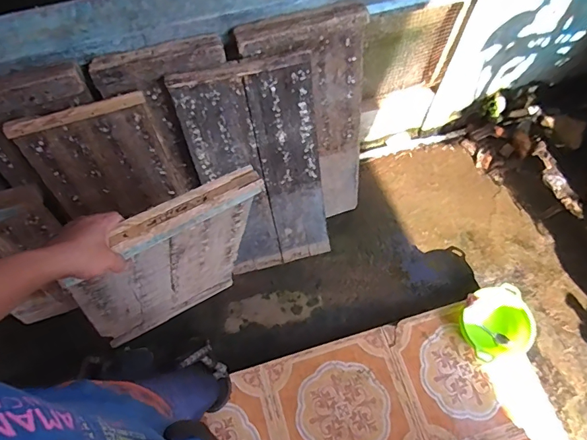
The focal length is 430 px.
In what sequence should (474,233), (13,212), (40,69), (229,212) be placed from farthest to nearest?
(474,233) → (13,212) → (40,69) → (229,212)

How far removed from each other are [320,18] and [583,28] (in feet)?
3.345

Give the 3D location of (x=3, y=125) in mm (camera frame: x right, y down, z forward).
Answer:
(-650, -212, 974)

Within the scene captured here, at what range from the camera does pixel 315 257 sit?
154.5 centimetres

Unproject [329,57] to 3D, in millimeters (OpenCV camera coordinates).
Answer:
(92, -411, 1084)

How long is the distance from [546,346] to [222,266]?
1122 mm

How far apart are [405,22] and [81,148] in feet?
3.107

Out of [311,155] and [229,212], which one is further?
[311,155]

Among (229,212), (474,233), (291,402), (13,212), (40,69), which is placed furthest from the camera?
(474,233)

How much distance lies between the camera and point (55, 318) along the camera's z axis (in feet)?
4.812

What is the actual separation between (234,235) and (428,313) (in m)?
0.811

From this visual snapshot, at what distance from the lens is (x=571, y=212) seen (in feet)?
5.312

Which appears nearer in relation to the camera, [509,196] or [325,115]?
[325,115]

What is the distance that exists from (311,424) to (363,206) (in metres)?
0.785

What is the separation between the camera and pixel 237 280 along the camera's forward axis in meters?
1.515

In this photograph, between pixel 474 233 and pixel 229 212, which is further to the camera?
pixel 474 233

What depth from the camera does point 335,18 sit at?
992 mm

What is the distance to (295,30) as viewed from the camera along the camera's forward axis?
38.82 inches

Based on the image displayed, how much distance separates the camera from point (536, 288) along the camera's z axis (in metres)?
1.495

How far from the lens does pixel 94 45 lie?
3.159 feet

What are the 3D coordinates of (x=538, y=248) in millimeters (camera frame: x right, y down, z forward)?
(901, 105, 1551)

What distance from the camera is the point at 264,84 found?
106.2 cm

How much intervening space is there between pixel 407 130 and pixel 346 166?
40.5 centimetres
